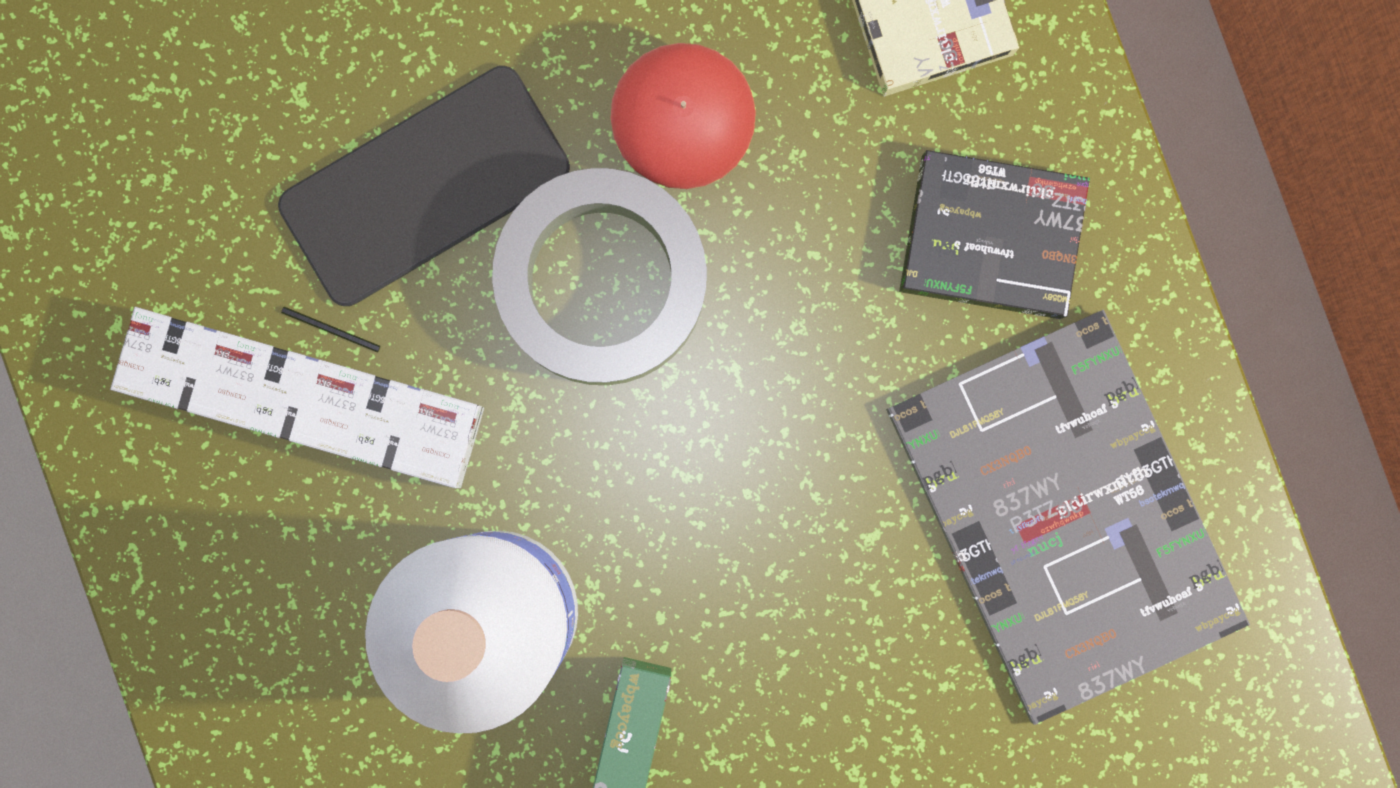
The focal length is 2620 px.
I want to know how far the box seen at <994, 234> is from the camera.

The depth of the box seen at <994, 234> is 4.6 ft.

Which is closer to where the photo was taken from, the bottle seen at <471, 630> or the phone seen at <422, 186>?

Weighing the bottle seen at <471, 630> against the phone seen at <422, 186> for camera distance, the nearer is the bottle.

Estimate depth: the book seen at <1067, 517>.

The book seen at <1067, 517> lies at roughly 4.6 ft from the camera.

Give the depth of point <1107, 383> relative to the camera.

From where the picture was taken, point <1107, 383> is about 4.6 ft away.

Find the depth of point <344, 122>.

Looking through the camera, point <344, 122> is about 4.7 ft away.

